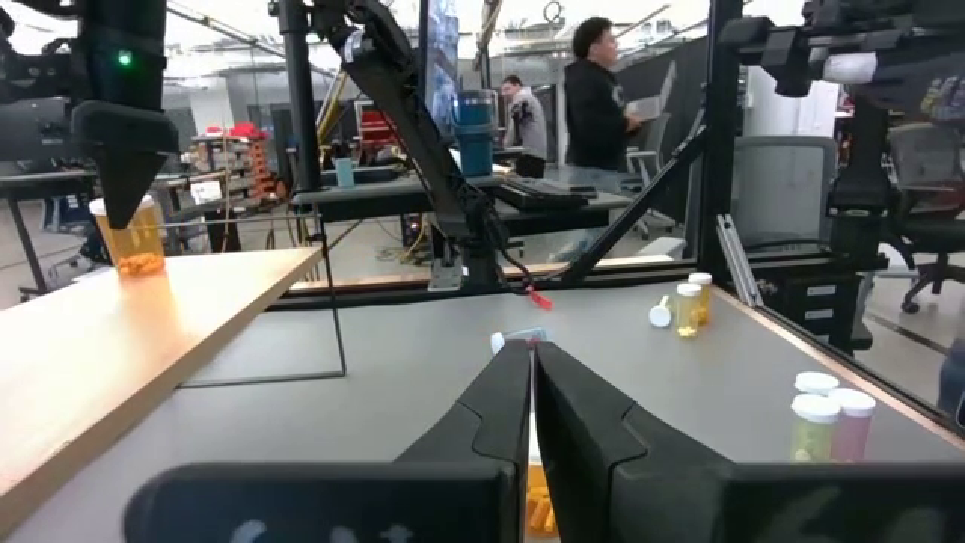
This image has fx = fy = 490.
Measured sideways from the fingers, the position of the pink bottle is 23.3cm to the right.
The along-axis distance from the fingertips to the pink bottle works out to 17.1cm.
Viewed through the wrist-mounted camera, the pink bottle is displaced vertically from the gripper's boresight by 16.1cm down.
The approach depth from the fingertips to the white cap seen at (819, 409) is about 18.1cm.
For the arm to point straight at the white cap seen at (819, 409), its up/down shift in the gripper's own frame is 14.1cm down.
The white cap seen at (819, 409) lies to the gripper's right.
